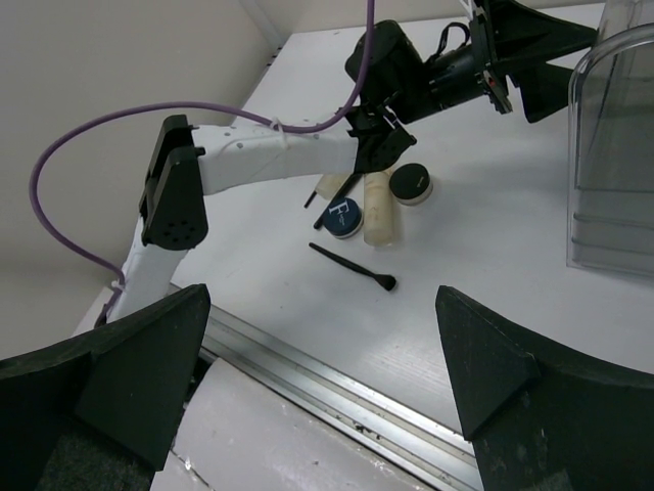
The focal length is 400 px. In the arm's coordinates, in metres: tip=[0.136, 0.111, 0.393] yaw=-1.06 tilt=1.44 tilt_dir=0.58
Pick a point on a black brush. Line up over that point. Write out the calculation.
Black brush: at (386, 281)
Going straight down, the gripper lands at: (487, 423)
Offset right in the image ≈ -0.099 m
Offset up in the image ≈ 0.187 m
Image right, in the arm's axes = (cos(yaw), sin(yaw)) = (cos(-1.06), sin(-1.06)) = (0.489, -0.872)
Image up, in the arm's axes = (-sin(yaw), cos(yaw)) = (0.872, 0.489)
Move = offset right × image right + offset up × image up = -0.099 × (0.489, -0.872) + 0.187 × (0.872, 0.489) = (0.115, 0.178) m
Target = tip + move = (0.136, 0.111) + (0.115, 0.178) = (0.251, 0.289) m
Length of the move = √(0.115² + 0.178²) = 0.212 m
Lined up to begin with (within 0.02 m)? 0.212 ≥ 0.02, so no
